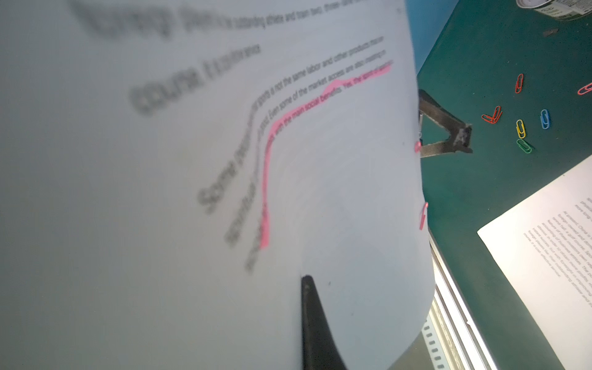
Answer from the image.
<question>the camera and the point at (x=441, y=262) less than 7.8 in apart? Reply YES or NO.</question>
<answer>NO</answer>
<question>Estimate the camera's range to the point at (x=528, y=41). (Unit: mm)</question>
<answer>326</answer>
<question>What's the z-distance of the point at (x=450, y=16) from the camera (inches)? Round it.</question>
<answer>19</answer>
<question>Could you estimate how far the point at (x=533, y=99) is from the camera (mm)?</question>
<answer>309</answer>
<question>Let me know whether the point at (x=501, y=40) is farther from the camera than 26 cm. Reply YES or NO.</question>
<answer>YES</answer>
